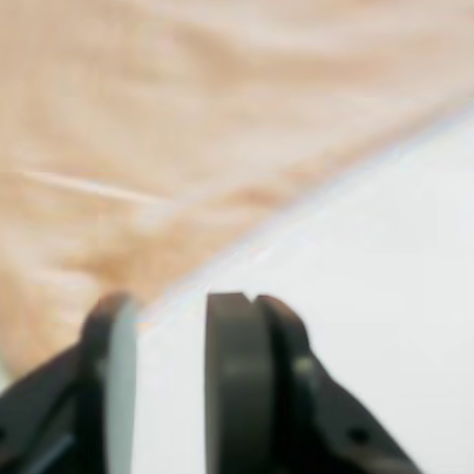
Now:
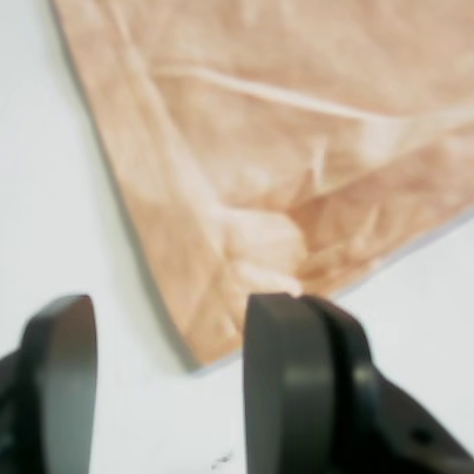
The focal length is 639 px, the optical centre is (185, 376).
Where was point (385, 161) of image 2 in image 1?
[154, 230]
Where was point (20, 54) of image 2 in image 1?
out of view
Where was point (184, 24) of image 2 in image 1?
[11, 135]
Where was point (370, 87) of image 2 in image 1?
[145, 178]
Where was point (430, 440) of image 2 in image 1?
on the gripper
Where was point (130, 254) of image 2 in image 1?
out of view
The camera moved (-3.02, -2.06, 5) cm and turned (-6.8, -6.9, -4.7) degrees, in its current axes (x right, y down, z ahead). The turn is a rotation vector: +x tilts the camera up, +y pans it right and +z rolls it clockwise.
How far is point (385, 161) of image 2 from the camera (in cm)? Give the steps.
Same point in image 1: (154, 230)
Lens distortion: small
Corrected for the turn = (154, 230) rotated by (6.8, 6.9, 4.7) degrees = (247, 148)
Parallax in x = 247 - 385 = -138 px
Pixels from centre = 247 - 185 = 62 px
Depth = (focal length * move right - pixels from centre * move ahead) / parallax = (639 * (-3.02) - 62 * 5) / (-138) = (-1929.78 - 310) / (-138) = -2239.78 / (-138) = 16.2 cm
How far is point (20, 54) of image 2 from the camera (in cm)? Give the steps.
Same point in image 1: out of view, so can't triangulate
Estimated depth ~ 22.9 cm
